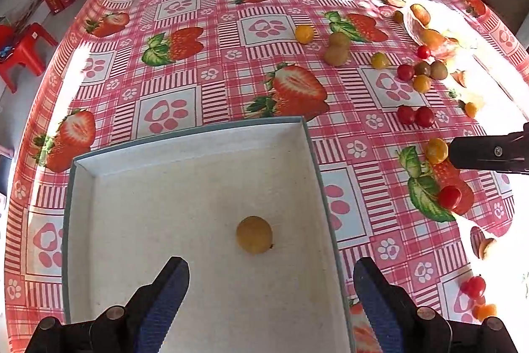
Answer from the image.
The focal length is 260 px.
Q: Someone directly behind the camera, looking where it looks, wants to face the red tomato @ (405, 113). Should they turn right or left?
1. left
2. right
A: 2
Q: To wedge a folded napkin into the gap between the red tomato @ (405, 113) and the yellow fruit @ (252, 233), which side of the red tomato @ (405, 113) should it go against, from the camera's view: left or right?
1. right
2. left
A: 2
